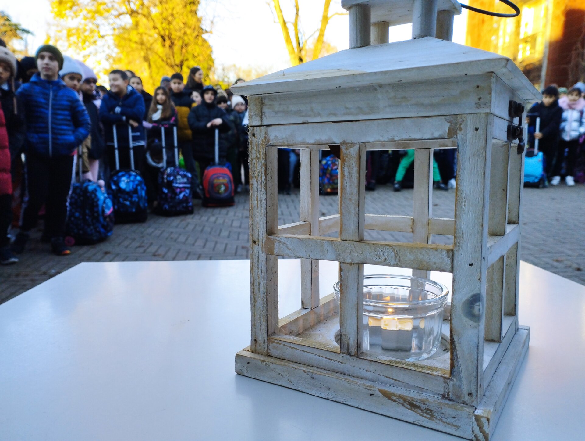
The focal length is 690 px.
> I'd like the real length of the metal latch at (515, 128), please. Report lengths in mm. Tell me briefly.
Along its longest axis, the metal latch at (515, 128) measures 37 mm.
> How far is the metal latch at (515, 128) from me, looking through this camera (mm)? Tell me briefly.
Measured from the camera, the metal latch at (515, 128) is 467 mm away.
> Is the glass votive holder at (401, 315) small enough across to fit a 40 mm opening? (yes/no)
no
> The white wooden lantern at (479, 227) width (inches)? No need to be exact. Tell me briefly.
The white wooden lantern at (479, 227) is roughly 7 in across.
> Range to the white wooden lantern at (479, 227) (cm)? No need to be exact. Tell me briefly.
From the lens, the white wooden lantern at (479, 227) is about 43 cm away.
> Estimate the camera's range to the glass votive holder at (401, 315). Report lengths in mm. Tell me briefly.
Along the camera's viewing axis, the glass votive holder at (401, 315) is 483 mm out.
